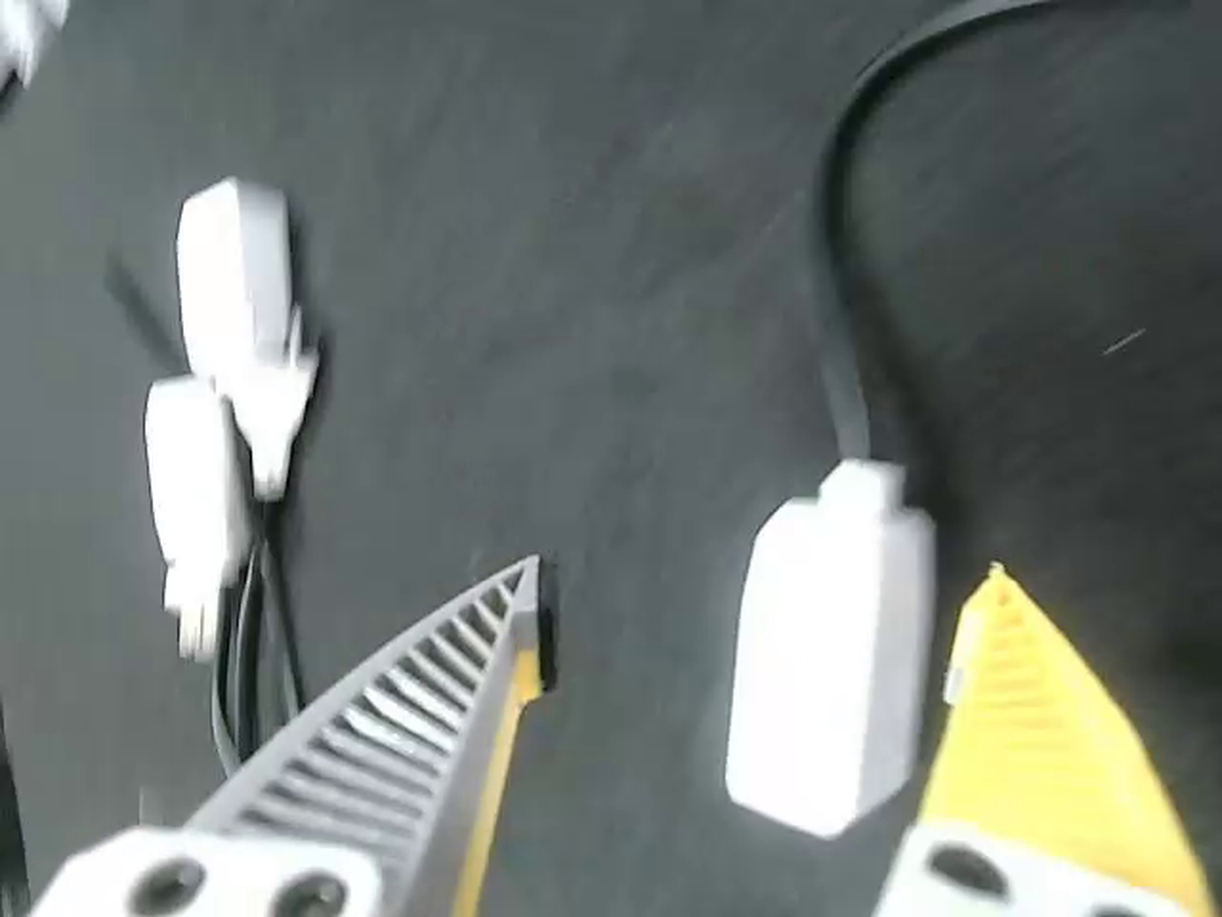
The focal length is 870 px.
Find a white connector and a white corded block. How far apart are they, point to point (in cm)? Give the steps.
White connector: pixel (201, 520), depth: about 26.3 cm
White corded block: pixel (837, 593), depth: about 13.6 cm
Difference in the image plane: about 15.6 cm
Depth difference = 26.3 - 13.6 = 12.7 cm
Total distance = sqrt(difference in the image plane^2 + depth difference^2) = sqrt(15.6^2 + 12.7^2) = 20.1 cm
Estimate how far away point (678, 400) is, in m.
0.188
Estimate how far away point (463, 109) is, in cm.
23.5
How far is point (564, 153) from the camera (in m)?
0.212
